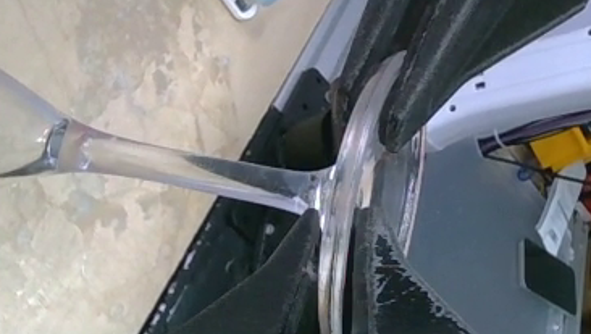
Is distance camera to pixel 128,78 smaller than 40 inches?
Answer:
Yes
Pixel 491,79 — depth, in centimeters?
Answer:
~49.9 centimeters
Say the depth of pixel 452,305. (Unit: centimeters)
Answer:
~76.5 centimeters
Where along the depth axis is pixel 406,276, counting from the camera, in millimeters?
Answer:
~106 millimeters
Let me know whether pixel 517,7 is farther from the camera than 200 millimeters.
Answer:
No
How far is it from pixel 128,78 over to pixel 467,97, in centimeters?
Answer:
~26.3 centimeters
